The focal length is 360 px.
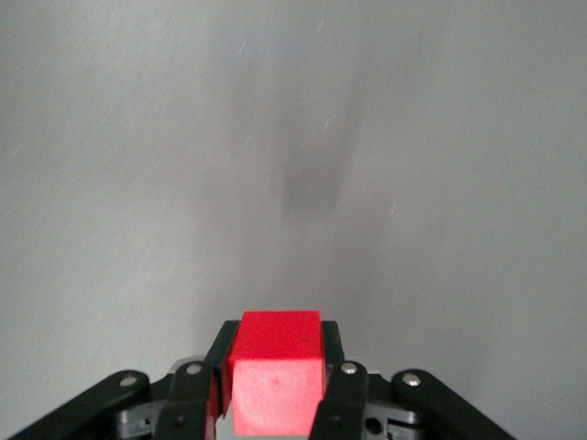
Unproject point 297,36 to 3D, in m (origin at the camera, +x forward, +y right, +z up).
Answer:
(0.217, 0.001, 0.114)

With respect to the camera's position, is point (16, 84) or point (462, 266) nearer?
point (16, 84)

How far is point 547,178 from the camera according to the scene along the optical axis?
0.28 m

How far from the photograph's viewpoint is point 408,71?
0.772 ft

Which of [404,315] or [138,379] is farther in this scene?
[404,315]

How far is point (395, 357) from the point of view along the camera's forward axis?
295 millimetres

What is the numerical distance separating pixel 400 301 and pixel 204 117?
7.81 inches

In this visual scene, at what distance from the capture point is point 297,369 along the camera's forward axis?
123 mm

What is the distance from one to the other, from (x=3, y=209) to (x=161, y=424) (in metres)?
0.20

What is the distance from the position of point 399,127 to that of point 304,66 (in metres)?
0.08

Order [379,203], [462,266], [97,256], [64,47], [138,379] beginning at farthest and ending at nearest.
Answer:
[462,266] → [379,203] → [97,256] → [64,47] → [138,379]

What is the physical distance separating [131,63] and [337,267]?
18.7 cm

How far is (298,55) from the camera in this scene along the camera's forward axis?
22.0cm

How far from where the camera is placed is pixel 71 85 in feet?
0.66

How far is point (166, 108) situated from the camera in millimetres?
213

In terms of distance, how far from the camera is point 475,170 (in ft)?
0.87

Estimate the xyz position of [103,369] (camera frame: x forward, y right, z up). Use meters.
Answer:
(0.248, -0.136, -0.105)

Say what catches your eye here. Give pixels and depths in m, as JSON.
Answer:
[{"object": "red cube", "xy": [276, 368], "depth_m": 0.123}]
